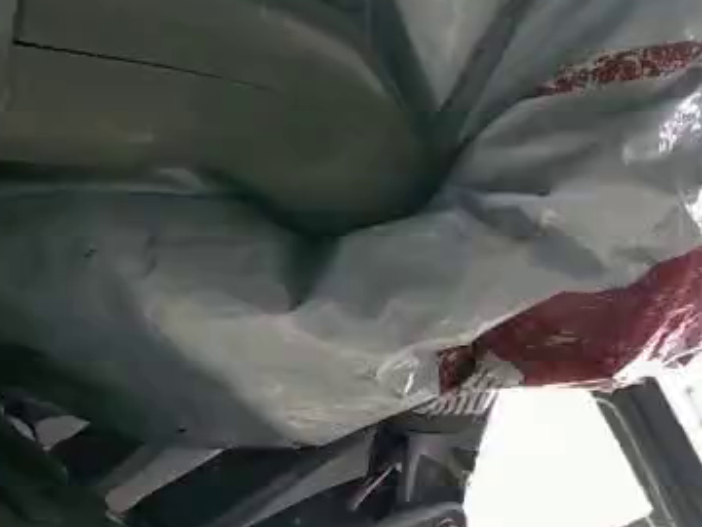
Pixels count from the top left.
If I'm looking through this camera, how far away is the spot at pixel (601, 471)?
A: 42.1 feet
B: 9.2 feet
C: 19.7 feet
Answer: B
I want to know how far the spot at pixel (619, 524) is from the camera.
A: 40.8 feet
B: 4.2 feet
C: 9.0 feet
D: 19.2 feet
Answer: C
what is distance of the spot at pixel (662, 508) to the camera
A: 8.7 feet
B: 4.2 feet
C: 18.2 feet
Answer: A
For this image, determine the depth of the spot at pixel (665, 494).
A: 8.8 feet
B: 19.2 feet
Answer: A
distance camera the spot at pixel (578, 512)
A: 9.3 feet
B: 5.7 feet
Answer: A
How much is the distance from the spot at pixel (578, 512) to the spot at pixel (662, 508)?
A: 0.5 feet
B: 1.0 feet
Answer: B
